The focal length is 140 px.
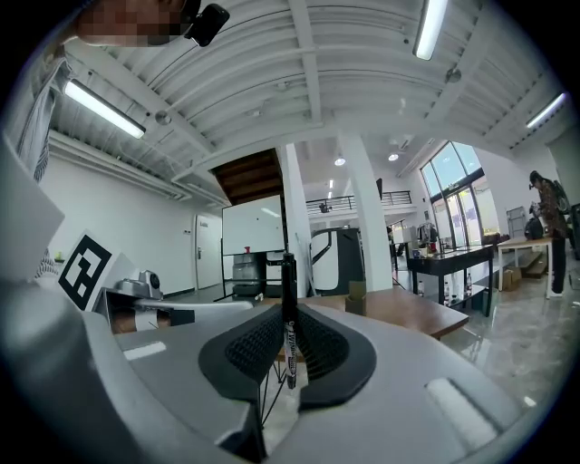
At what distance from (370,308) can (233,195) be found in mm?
2766

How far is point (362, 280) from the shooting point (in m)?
1.524

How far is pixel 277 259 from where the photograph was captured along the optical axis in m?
2.246

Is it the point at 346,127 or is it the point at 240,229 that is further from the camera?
the point at 240,229

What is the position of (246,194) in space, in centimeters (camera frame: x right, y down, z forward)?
(-84.9, -77.8, 254.6)

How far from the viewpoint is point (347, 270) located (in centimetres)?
158.6

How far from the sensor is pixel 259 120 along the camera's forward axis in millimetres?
1508

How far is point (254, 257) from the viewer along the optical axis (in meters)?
2.532

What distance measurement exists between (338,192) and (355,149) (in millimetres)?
5997

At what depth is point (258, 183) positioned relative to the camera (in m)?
2.472

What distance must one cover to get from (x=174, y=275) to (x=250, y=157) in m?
2.876

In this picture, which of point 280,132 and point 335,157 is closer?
point 280,132

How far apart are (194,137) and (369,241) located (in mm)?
2438

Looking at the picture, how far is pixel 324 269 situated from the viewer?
1674 millimetres

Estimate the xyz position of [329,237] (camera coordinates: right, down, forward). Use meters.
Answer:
(0.511, 0.048, 1.714)

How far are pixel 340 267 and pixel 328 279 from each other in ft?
0.682

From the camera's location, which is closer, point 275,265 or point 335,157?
point 275,265

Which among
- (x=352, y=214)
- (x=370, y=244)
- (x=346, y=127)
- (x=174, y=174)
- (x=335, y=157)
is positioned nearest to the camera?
(x=370, y=244)

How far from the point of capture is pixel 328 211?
632.7cm

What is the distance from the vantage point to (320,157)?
532.7cm

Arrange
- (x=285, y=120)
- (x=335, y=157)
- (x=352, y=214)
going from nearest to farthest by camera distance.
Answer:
(x=285, y=120), (x=335, y=157), (x=352, y=214)

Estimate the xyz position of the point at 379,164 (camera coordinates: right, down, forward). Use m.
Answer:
(4.397, -3.424, 5.588)

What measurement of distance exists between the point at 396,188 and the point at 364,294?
7.823m
